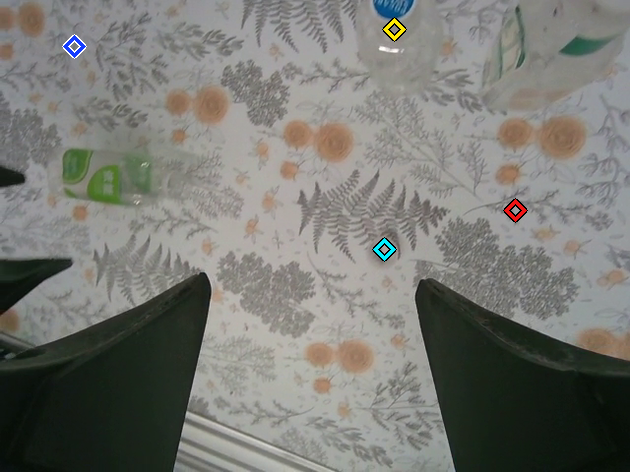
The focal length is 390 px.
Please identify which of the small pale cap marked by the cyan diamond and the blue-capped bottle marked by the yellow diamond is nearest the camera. the blue-capped bottle
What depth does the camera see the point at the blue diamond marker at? 462 mm
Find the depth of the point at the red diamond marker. 377 mm
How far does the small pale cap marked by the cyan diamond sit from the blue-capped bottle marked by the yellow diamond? 225 mm
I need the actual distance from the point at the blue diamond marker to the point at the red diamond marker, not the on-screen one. 535 mm
